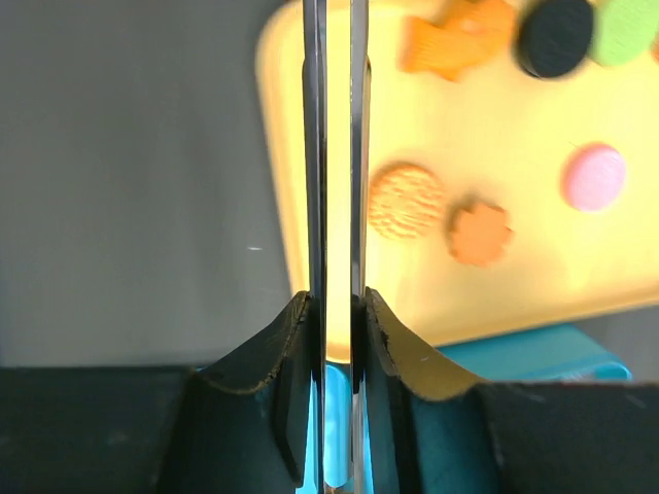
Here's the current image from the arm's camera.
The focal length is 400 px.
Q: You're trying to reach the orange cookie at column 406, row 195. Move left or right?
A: right
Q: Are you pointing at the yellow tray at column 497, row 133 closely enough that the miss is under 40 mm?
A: Nope.
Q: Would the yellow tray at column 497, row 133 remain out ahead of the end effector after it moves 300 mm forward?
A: Nope.
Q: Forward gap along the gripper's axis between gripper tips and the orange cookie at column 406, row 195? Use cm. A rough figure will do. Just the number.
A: 10
